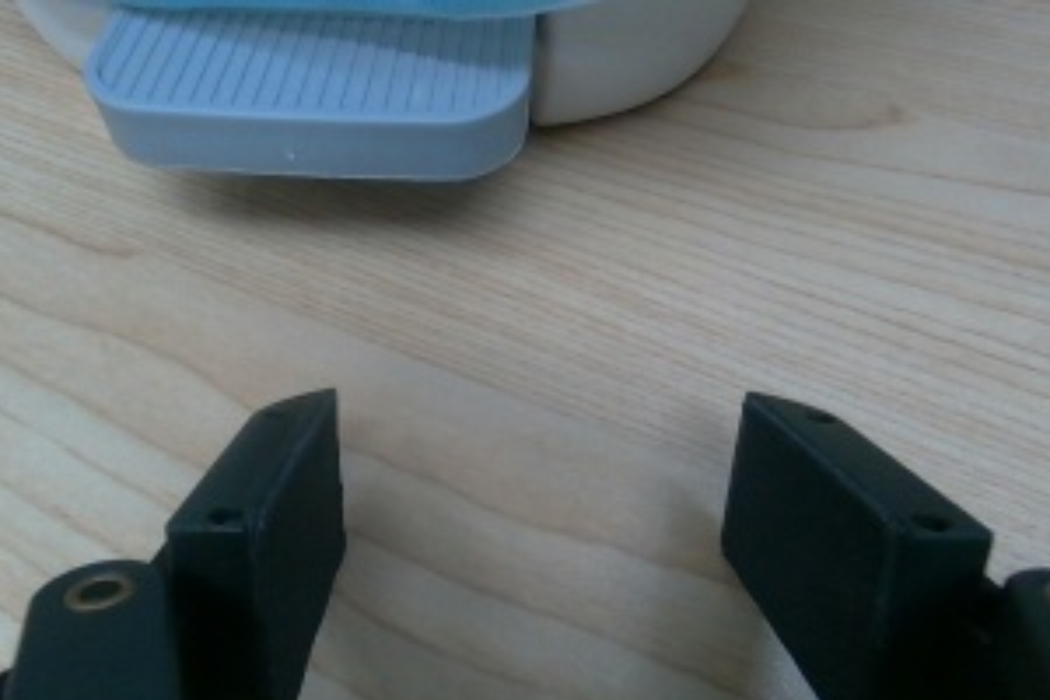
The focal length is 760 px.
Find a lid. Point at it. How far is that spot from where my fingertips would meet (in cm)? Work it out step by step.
Where the fingertips would meet: pixel (520, 477), depth ≈ 11.2 cm
Lid: pixel (320, 96), depth ≈ 10.8 cm
Forward = object depth - fingertip depth = 10.8 - 11.2 = -0.4 cm
Right of the fingertips ≈ -2.9 cm
Down from the fingertips ≈ -5.5 cm
Straight-line distance = √(forward² + right² + down²) = √((-0.4)² + (-2.9)² + (-5.5)²) = 6.2 cm
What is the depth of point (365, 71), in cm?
11.1
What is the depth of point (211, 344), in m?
0.128
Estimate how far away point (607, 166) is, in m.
0.147
